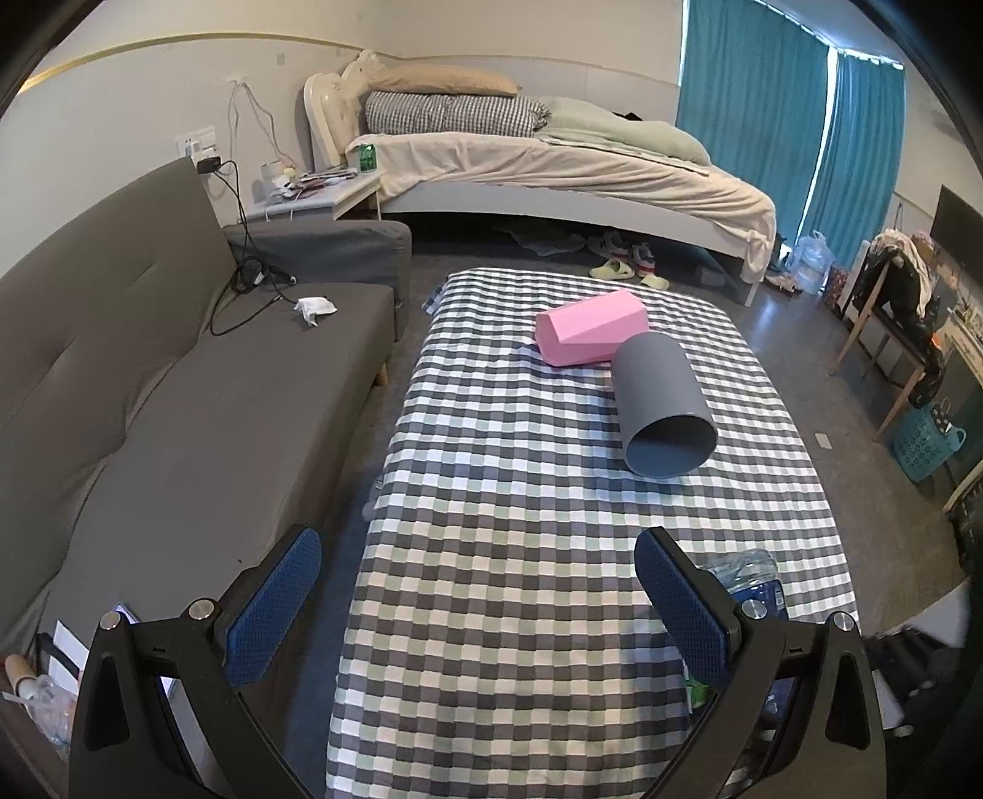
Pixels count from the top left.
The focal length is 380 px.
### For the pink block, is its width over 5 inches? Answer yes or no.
no

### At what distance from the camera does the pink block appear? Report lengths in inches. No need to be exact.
About 12 inches.

